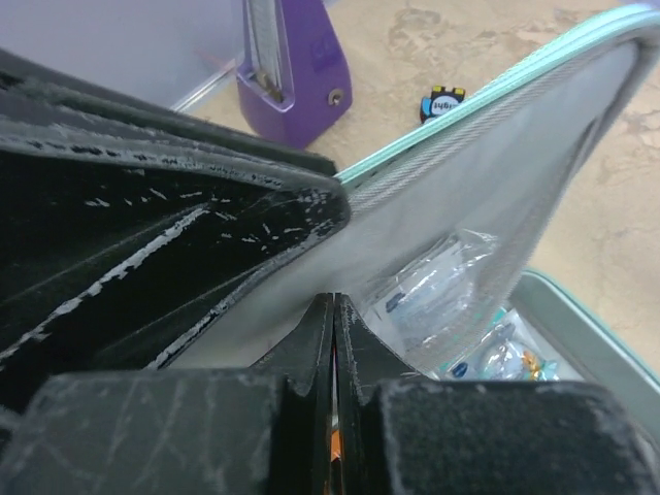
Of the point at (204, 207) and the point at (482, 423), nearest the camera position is the point at (482, 423).
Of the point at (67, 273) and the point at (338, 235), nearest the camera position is the point at (67, 273).
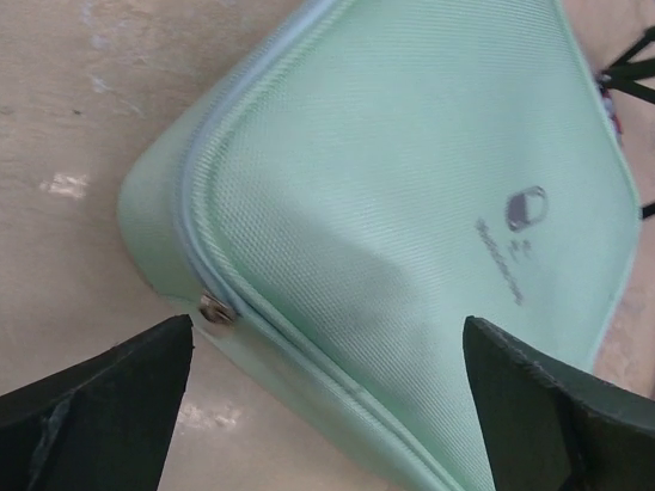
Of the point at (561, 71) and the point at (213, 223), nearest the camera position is the point at (213, 223).
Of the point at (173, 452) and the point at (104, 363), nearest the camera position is the point at (104, 363).
